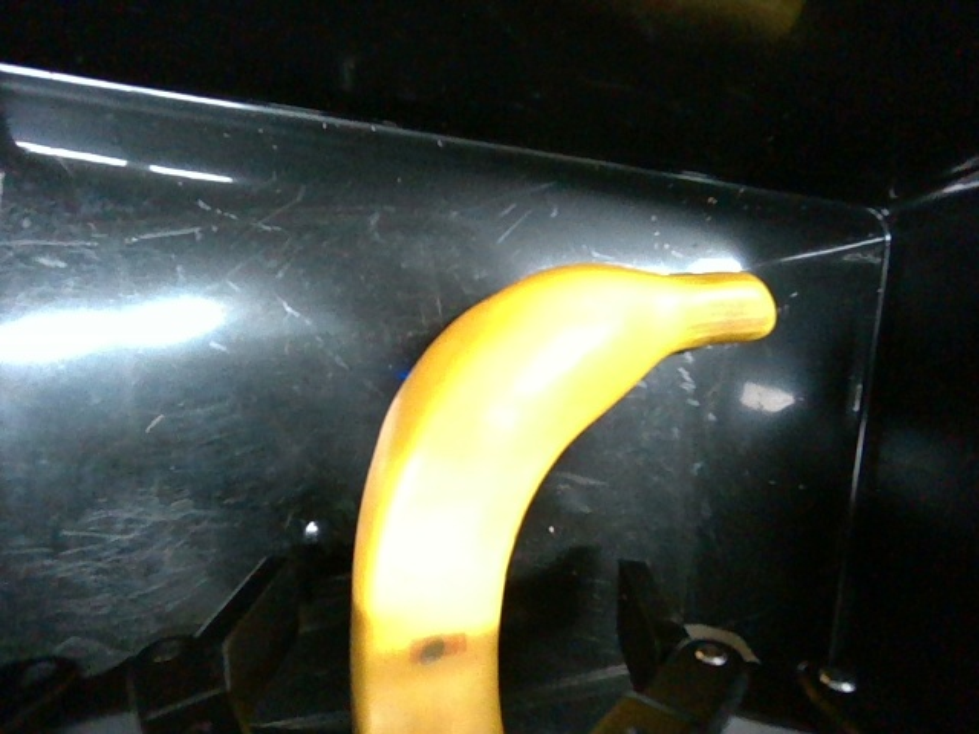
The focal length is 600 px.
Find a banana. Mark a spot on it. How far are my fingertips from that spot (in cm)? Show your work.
Where the fingertips would meet: pixel (457, 597), depth: about 16.4 cm
Banana: pixel (522, 373), depth: about 12.5 cm
Forward = object depth - fingertip depth = 12.5 - 16.4 = -3.9 cm
Right of the fingertips: about 1.6 cm
Down from the fingertips: about -6.2 cm
Distance = sqrt(forward^2 + right^2 + down^2) = sqrt((-3.9)^2 + 1.6^2 + (-6.2)^2) = 7.5 cm
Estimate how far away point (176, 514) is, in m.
0.15
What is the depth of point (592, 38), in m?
0.12
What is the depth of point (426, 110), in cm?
14.7
